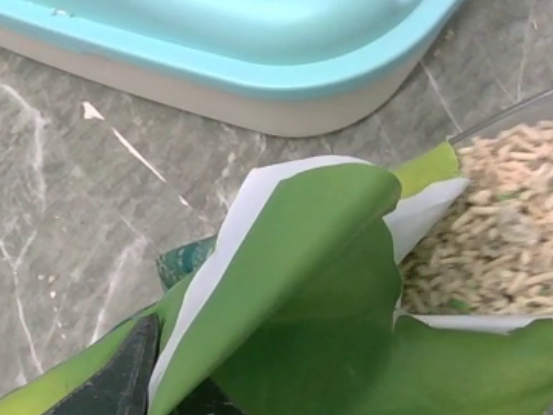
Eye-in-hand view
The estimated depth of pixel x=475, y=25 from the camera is 407 millimeters.
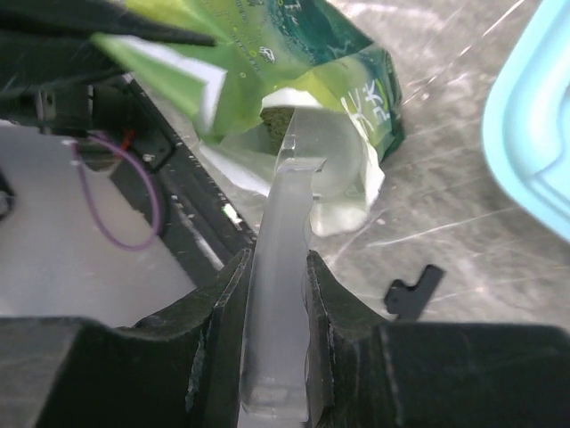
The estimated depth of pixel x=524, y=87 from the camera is 254 millimeters.
